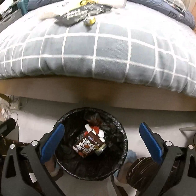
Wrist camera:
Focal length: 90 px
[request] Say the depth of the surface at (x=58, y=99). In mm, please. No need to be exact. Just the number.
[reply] 342
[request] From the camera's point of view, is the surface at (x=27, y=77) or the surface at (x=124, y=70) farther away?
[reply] surface at (x=27, y=77)
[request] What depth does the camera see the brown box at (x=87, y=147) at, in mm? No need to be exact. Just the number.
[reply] 407
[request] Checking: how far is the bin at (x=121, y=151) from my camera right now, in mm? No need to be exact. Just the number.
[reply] 287
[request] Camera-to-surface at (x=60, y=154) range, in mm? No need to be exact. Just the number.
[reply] 299
